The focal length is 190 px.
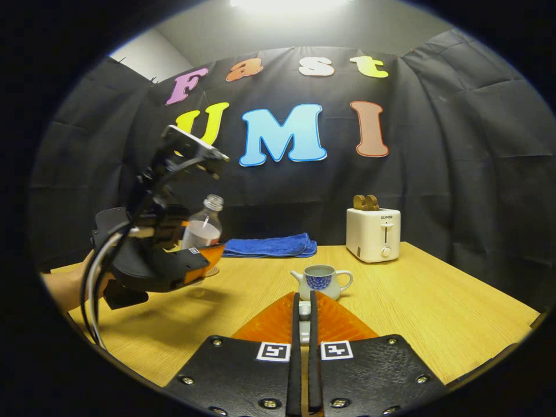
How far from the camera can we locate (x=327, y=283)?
0.284 metres

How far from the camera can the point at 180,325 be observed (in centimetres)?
21.4

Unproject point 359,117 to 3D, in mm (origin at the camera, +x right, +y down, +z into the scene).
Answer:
(343, -458, 665)

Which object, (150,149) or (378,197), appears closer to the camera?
(378,197)

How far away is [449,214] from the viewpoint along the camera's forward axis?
0.495m

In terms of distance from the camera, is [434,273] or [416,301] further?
[434,273]

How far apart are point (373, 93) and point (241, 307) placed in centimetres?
105.7

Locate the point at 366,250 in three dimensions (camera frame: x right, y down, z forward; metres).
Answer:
(0.243, 0.132, 0.457)

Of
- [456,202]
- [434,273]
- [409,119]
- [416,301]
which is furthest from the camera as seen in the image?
[409,119]

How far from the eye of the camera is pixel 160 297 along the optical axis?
0.970 ft

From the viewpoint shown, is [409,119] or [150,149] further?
[150,149]

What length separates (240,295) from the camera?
1.114ft

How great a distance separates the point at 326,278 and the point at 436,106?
37.70 inches

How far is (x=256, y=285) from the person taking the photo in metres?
0.389

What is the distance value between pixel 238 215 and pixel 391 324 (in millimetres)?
683

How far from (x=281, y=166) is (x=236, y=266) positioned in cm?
44.9

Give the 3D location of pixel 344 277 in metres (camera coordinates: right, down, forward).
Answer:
(0.152, 0.186, 0.388)

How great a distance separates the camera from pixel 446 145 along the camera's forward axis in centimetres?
48.8

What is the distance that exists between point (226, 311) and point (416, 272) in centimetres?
44.0

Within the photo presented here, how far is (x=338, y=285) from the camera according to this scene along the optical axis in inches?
11.72

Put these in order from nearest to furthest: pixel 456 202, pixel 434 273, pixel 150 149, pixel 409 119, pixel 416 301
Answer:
pixel 416 301
pixel 434 273
pixel 456 202
pixel 409 119
pixel 150 149

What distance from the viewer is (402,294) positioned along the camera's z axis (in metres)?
0.261

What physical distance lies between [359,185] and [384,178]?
11.8 centimetres
